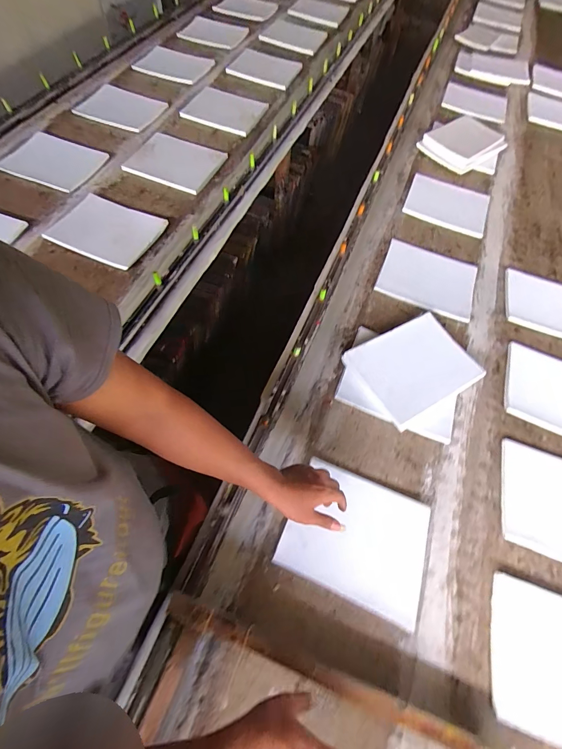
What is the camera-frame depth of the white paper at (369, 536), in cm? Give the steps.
Edges: (282, 531), (421, 589)
True size across the line of sight: about 28.5 cm
Size in pixels = sqrt((421 - 282)^2 + (589 - 531)^2) = 151 px
Focal length: about 330 px
Distance from the camera = focal length * true size / size in pixels = 330 * 28.5 / 151 = 62.3 cm
